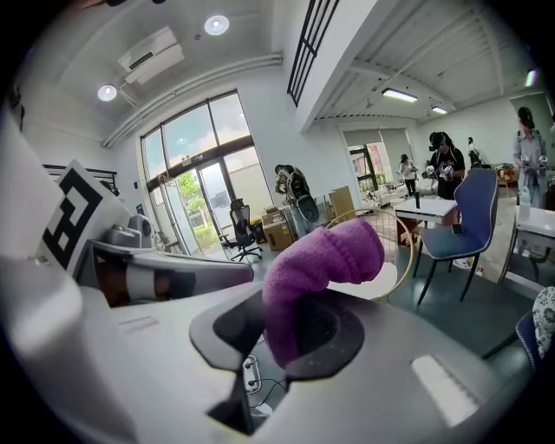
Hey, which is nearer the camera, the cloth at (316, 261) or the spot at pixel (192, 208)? cloth at (316, 261)
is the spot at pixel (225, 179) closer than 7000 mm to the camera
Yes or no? Yes
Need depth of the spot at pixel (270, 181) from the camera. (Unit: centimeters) 306.1
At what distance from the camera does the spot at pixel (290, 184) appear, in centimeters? 196.3
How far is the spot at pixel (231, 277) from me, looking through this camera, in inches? 4.4
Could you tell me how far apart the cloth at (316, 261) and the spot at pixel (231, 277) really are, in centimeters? 8.2
